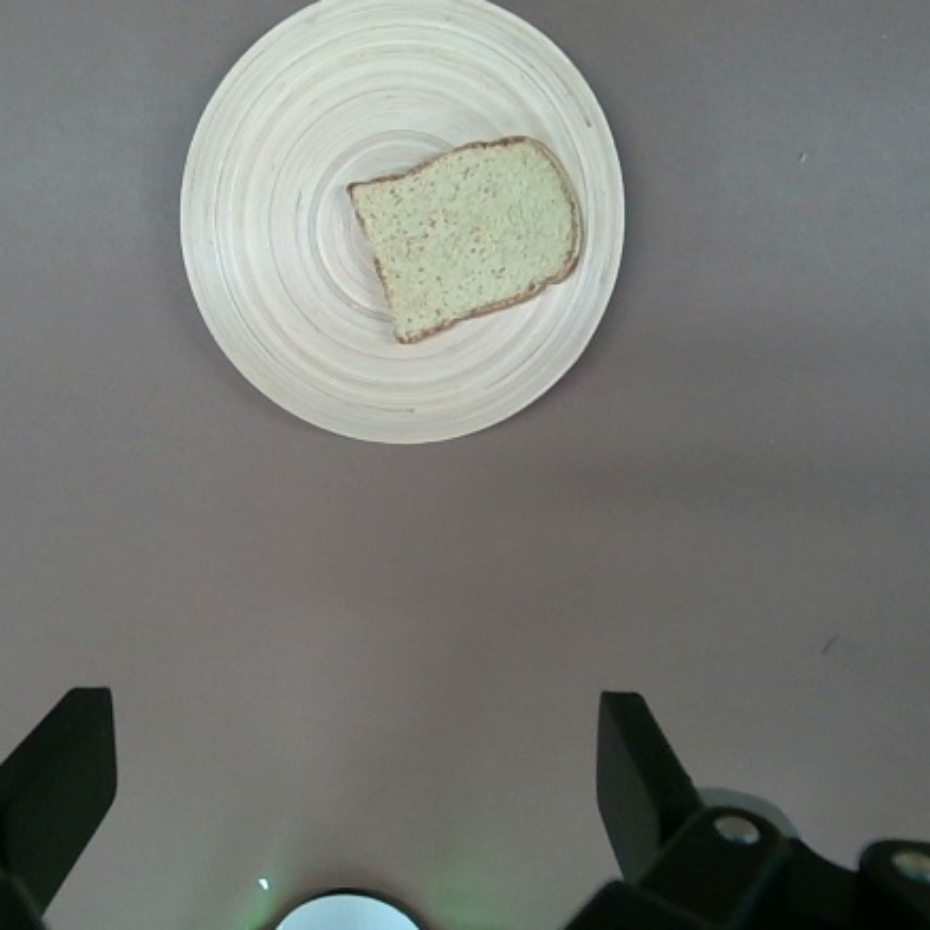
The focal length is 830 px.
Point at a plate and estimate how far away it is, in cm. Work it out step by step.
Position in the image: (381, 79)
Edge pixels: (181, 214), (623, 214)
Span in pixels = 623 - 181 = 442 px
Actual span: about 30.8 cm
Distance = focal length * actual span / span in pixels = 830 * 30.8 / 442 = 57.8 cm
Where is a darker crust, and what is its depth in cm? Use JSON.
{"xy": [578, 230], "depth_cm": 56.3}
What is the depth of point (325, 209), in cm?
58.2
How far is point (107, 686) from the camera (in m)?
0.676
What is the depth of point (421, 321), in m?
0.580
